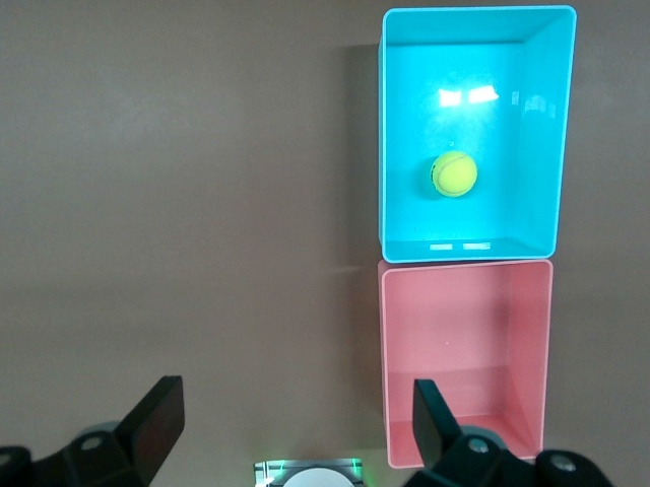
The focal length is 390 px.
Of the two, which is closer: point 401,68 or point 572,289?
point 401,68

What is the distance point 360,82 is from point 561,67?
27.0 centimetres

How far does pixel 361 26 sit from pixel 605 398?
0.758m

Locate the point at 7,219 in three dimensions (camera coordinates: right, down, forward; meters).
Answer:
(-0.505, -0.040, 0.615)

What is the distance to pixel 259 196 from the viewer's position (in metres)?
0.617

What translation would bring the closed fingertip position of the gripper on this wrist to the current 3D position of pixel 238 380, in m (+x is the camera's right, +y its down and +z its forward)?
(-0.143, 0.175, 0.513)

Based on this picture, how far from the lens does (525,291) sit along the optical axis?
61.9cm

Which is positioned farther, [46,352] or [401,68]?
[46,352]

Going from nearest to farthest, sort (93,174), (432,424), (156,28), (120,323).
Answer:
(432,424)
(156,28)
(93,174)
(120,323)

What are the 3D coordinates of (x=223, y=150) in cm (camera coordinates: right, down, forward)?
(-15.9, -14.5, 60.3)

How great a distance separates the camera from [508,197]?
630 millimetres

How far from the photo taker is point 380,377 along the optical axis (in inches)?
26.81

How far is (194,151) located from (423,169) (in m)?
0.356

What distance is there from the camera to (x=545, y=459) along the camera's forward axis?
9.8cm

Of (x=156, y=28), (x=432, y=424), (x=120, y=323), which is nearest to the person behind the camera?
(x=432, y=424)

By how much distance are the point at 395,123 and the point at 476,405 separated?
509 millimetres

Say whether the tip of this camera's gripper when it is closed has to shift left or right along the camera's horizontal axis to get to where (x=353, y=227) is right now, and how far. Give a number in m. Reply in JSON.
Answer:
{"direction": "right", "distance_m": 0.053}

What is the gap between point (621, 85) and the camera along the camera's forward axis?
597 millimetres

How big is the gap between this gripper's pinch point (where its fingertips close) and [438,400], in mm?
59

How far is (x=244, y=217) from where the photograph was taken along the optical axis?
62.3 centimetres

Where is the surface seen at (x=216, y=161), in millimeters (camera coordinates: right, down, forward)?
(-171, -129, 606)

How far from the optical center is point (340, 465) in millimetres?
717

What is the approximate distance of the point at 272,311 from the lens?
2.145 ft

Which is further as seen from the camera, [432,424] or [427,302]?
[427,302]

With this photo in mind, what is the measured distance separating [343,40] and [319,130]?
0.441 feet

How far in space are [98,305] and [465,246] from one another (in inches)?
23.70

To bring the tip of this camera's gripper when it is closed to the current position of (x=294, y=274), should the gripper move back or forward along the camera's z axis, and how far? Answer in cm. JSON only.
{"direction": "forward", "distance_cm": 47.8}
